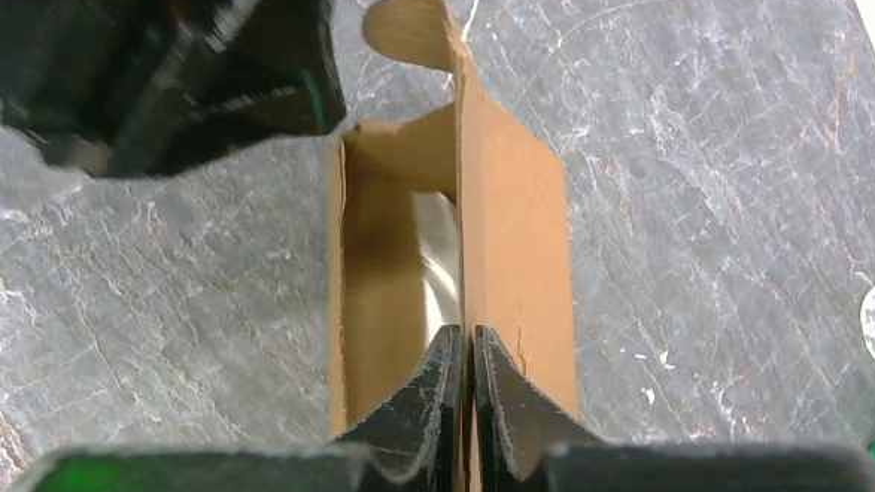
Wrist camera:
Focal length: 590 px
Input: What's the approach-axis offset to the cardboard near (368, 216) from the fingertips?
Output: 11.8cm
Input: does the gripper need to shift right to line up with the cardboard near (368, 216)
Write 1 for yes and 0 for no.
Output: 0
